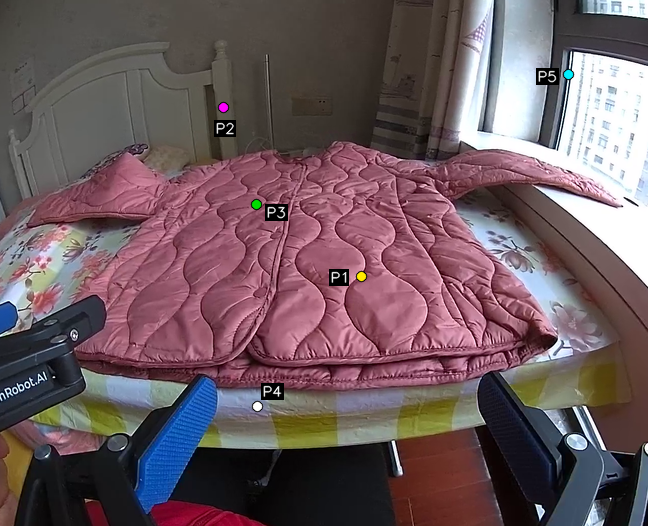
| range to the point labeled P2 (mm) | 1192 |
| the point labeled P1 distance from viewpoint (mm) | 313 |
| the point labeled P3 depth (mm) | 465 |
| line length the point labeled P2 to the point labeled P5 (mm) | 1330 |
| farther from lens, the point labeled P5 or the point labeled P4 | point labeled P5 |
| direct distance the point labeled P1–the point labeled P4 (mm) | 161 |
